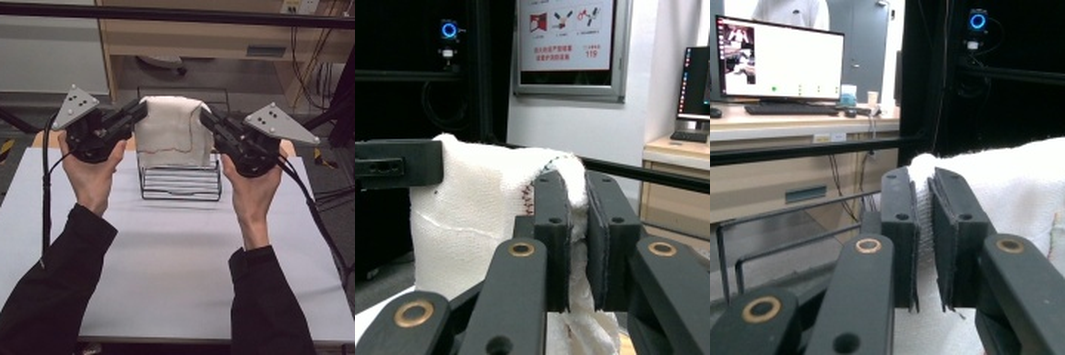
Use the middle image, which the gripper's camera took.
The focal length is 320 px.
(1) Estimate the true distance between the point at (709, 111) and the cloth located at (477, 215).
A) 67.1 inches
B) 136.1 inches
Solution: A) 67.1 inches
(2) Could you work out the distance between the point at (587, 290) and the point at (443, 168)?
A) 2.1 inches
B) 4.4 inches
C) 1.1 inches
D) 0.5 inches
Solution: B) 4.4 inches
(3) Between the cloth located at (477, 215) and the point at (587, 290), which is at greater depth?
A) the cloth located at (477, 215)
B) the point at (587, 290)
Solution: A) the cloth located at (477, 215)
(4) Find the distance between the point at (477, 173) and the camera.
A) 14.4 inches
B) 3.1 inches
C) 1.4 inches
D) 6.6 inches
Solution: D) 6.6 inches
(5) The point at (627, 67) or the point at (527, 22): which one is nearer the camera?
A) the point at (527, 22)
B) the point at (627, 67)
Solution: B) the point at (627, 67)
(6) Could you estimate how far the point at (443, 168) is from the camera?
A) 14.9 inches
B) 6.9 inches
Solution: B) 6.9 inches
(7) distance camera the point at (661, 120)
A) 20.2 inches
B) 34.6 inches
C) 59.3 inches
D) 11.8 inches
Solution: C) 59.3 inches
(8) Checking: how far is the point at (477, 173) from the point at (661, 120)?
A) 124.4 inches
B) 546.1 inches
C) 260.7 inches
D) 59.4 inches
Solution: D) 59.4 inches
